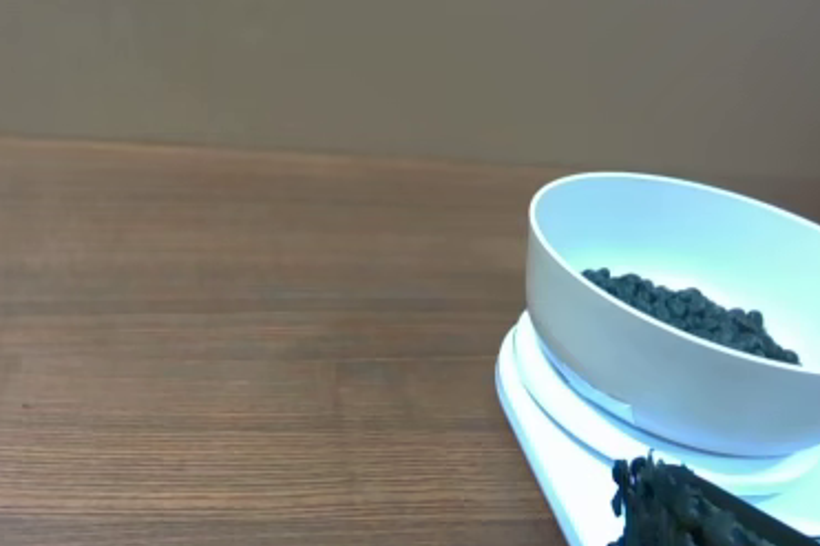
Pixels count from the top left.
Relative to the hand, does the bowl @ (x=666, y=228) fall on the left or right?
Right, no doubt.

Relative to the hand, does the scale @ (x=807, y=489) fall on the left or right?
Right, no doubt.

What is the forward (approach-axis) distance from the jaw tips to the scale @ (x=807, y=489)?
That'd be 158 millimetres.

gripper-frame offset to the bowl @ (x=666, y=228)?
In gripper coordinates, the offset from the fingertips to the bowl @ (x=666, y=228) is 197 millimetres right, 95 millimetres down and 285 millimetres forward.

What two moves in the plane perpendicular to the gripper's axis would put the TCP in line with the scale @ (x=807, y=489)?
It's 216 millimetres right and 159 millimetres down in the gripper's frame.

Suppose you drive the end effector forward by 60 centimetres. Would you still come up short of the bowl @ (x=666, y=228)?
no

